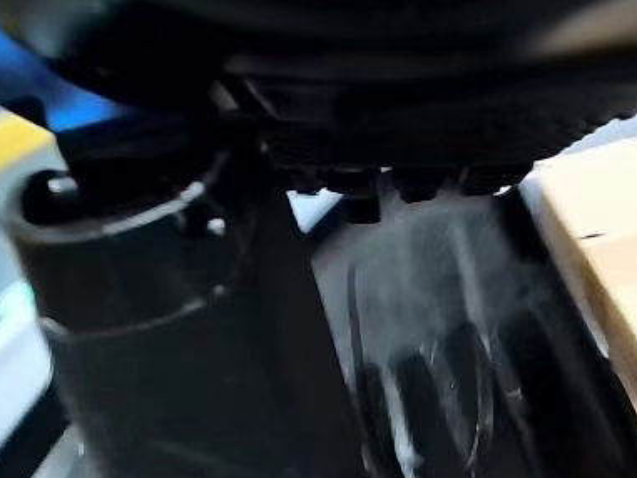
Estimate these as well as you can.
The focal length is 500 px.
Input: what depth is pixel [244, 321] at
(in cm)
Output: Somewhere near 5.6 centimeters.
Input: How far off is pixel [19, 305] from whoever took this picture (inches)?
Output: I'd say 12.7 inches.
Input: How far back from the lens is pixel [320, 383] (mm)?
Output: Somewhere near 64 millimeters.
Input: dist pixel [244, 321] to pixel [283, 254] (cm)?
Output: 1.0 centimeters
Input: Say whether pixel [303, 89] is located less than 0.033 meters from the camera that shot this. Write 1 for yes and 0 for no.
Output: 0
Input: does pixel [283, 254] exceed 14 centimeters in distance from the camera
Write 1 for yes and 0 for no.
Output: 0
